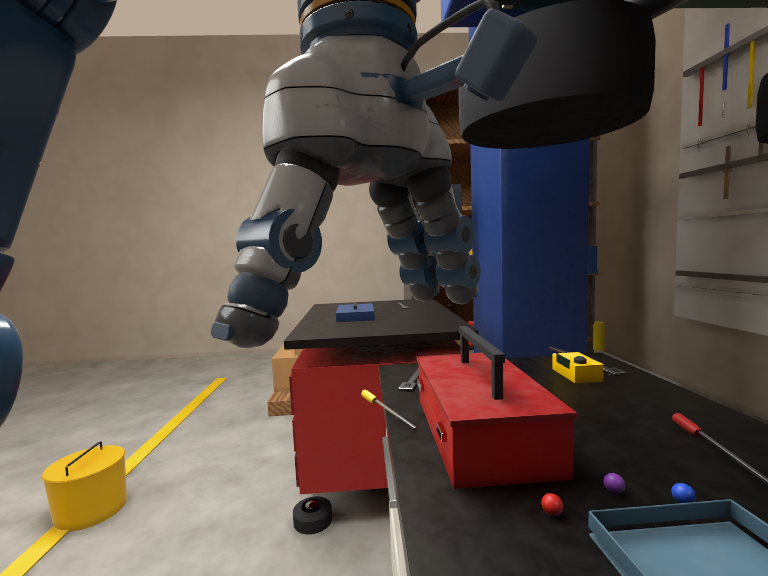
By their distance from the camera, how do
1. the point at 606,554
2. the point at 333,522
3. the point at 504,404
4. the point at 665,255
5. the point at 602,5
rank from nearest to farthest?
the point at 606,554 → the point at 504,404 → the point at 602,5 → the point at 333,522 → the point at 665,255

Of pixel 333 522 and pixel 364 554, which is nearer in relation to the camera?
pixel 364 554

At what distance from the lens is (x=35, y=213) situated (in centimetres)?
456.6

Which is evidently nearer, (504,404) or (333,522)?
(504,404)

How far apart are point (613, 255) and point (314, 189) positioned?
4657 mm

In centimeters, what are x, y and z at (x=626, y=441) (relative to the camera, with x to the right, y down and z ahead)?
(52.0, 32.9, 82.8)

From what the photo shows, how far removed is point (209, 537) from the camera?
1.737m

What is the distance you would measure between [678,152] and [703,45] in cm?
76.3

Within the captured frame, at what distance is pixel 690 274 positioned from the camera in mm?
2927

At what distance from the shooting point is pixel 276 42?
14.877 ft

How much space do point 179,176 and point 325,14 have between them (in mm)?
5209

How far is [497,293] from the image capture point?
222.8 cm

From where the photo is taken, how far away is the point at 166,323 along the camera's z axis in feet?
15.705

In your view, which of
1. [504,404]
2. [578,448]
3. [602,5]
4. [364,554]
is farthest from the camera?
[364,554]

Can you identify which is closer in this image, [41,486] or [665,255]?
[41,486]

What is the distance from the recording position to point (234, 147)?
462.5cm

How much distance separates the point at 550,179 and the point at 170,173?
4.341m

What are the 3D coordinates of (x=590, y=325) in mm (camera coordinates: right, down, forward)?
(1845, 335, 3448)

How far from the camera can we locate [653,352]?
359.5cm

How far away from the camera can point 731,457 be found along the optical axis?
0.726 metres

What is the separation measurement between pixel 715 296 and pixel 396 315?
8.038 feet

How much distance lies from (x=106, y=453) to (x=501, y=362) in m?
2.215

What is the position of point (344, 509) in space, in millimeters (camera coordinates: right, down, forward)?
(-193, 1083, 1887)
